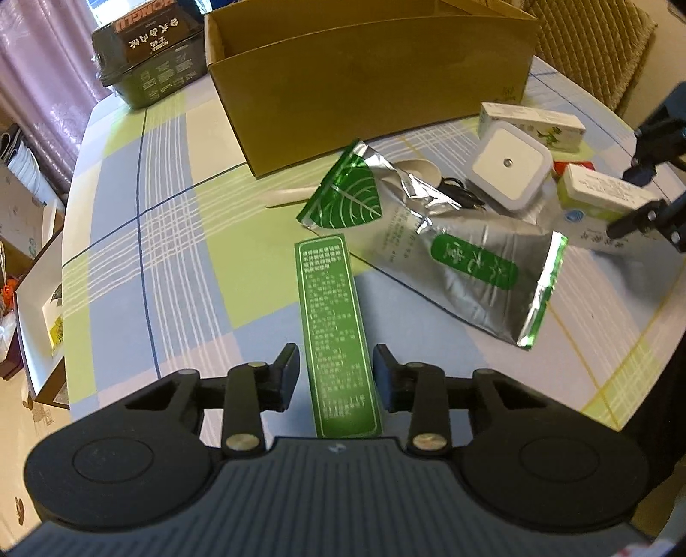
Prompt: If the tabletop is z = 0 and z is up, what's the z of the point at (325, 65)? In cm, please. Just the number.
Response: 10

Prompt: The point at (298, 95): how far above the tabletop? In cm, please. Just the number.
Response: 8

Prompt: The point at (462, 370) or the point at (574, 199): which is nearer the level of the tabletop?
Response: point at (462, 370)

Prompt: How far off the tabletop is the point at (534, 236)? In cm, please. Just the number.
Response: 5

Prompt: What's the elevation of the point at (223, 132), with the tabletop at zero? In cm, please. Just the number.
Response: 0

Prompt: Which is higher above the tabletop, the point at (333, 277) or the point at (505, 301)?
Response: point at (333, 277)

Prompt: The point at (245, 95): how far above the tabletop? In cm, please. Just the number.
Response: 9

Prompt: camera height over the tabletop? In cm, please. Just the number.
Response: 21

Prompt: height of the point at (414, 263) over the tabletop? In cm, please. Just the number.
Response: 3

